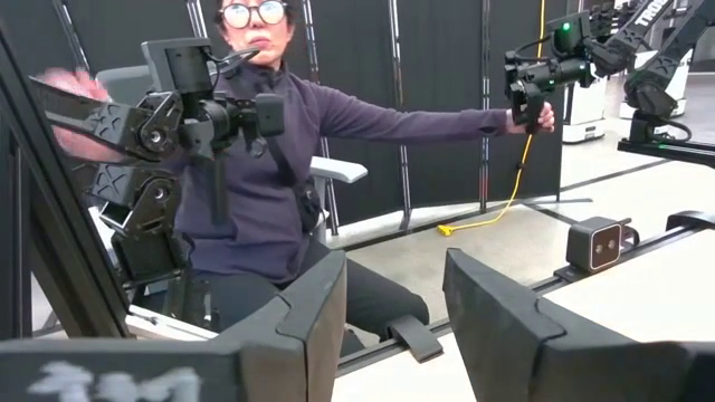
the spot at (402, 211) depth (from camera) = 2.303m
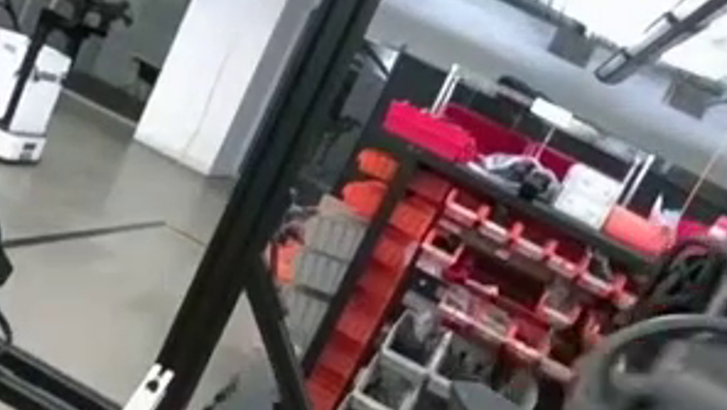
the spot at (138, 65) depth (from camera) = 5.033m
